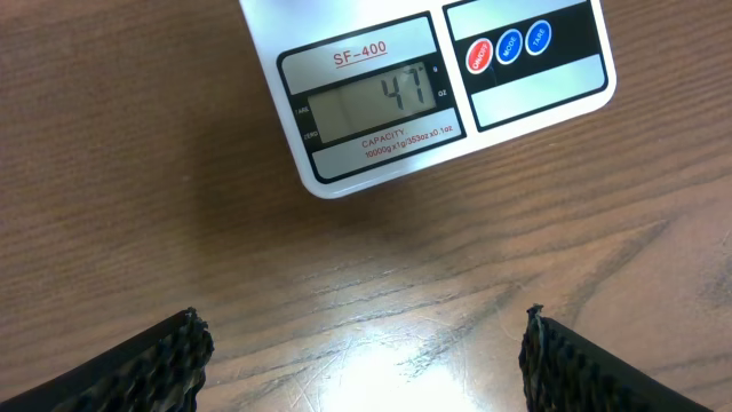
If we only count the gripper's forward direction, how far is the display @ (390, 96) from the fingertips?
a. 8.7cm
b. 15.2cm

a

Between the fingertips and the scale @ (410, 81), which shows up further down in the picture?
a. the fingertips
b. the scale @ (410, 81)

a

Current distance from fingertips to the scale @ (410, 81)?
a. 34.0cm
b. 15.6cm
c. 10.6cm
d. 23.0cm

c

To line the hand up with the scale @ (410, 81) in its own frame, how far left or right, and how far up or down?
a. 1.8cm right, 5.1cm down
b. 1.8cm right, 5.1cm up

b

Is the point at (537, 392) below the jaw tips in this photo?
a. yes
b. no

a

